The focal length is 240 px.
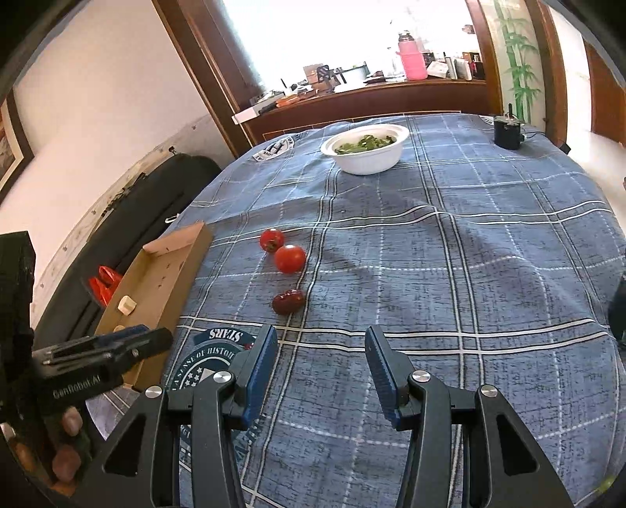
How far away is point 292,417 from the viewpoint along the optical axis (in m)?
0.16

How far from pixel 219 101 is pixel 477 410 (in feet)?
5.57

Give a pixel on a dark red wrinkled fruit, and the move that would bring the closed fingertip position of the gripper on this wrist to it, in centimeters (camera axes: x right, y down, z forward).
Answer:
[288,301], offset (-3.1, -0.5, 10.0)

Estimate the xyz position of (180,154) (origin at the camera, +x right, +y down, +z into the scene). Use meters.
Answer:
(-0.831, -0.687, 1.155)

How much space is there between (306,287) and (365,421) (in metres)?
0.15

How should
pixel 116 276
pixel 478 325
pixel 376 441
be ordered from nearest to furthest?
pixel 376 441 → pixel 478 325 → pixel 116 276

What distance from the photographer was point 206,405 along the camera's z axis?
61mm

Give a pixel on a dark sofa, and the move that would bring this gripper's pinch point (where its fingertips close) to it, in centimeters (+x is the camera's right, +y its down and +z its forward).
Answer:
(148, 207), offset (-93.3, -37.0, 91.3)

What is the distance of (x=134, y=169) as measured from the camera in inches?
42.45

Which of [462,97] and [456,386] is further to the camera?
[462,97]

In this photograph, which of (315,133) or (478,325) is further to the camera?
(315,133)

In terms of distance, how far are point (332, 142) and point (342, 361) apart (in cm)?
37.2

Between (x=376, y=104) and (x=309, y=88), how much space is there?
0.40m

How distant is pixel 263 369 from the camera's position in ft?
0.29

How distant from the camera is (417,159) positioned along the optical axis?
0.36 metres

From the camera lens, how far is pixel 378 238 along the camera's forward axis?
0.865 feet

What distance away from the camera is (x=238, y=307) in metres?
0.27

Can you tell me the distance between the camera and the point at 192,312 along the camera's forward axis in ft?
0.95

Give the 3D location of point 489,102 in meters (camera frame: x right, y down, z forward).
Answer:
(0.530, -0.517, 0.469)
